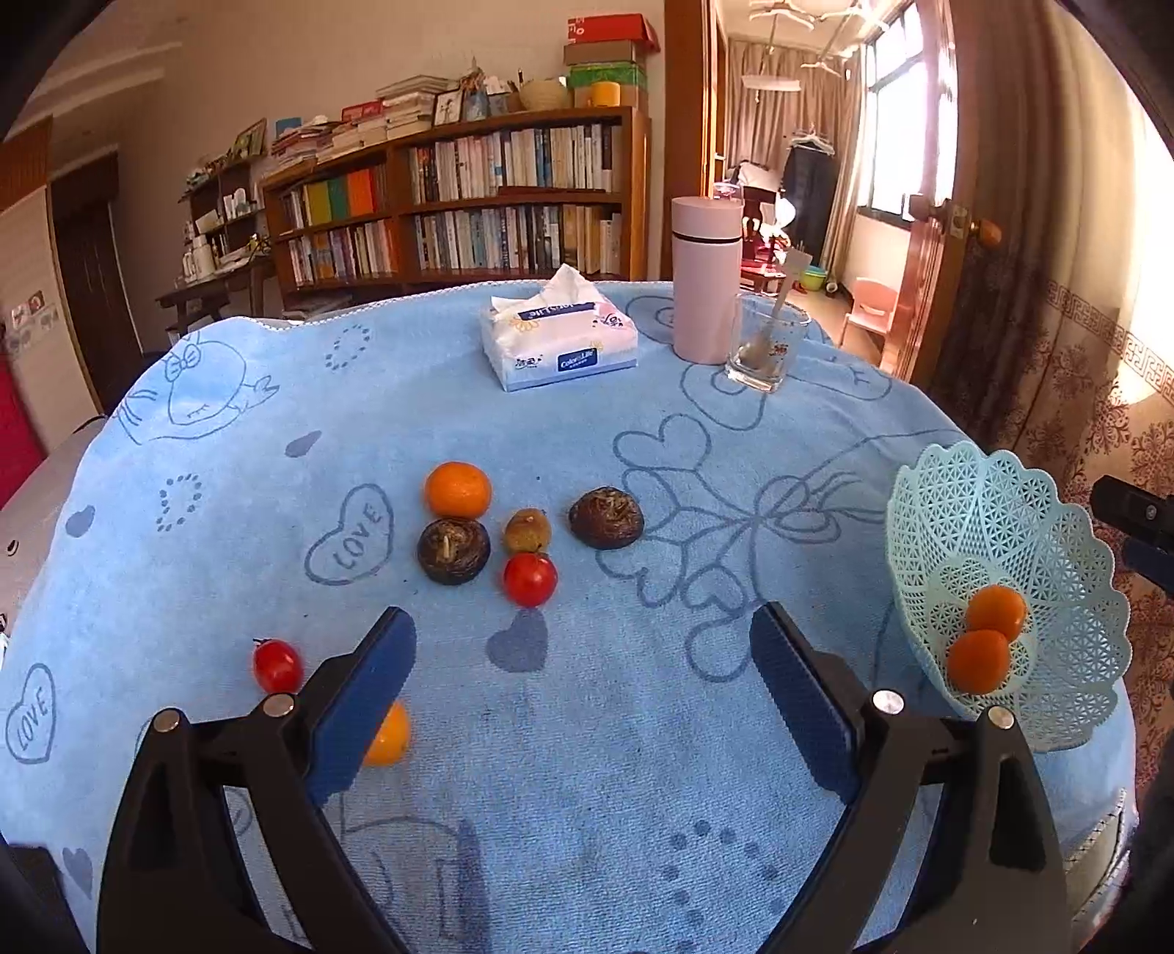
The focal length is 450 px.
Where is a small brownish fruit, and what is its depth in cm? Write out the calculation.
Pixel: (524, 530)
Edge pixels: (503, 534), (551, 528)
Size in the image = √((551 − 503)² + (534 − 528)²) = 48 px
Physical size ≈ 2.6 cm
Depth = focal length × physical size ÷ size in the image = 450 × 2.6 ÷ 48 = 24.4 cm
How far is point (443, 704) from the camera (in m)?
0.181
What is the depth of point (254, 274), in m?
1.451
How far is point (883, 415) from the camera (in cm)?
34.7
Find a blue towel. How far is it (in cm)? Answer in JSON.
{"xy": [587, 770], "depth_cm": 16.1}
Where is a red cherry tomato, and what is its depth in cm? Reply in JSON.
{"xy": [528, 578], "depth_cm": 21.4}
